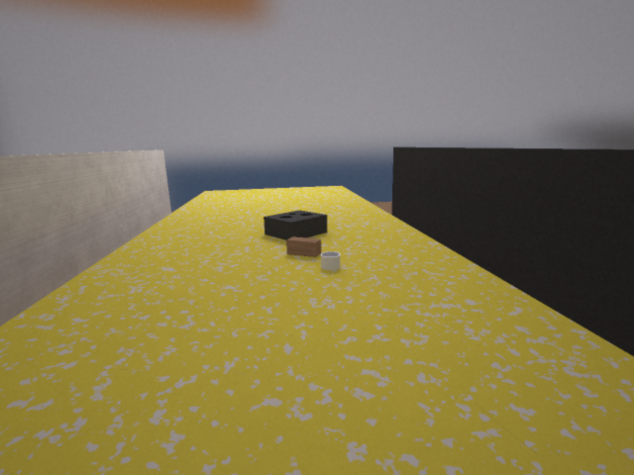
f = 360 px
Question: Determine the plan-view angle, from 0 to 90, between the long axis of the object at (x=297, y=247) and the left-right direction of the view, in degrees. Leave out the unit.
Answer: 22

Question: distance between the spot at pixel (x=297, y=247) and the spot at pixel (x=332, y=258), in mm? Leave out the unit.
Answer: 98

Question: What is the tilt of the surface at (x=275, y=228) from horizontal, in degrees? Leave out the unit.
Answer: 90

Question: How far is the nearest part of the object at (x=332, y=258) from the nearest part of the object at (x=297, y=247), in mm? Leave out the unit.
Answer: 40

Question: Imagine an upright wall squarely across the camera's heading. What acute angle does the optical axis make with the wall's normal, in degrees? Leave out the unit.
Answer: 14

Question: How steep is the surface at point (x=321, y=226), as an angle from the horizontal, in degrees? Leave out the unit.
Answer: 90

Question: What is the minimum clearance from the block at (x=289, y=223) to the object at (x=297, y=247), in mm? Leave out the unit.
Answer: 64

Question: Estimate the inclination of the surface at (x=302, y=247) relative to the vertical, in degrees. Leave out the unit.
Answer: 0

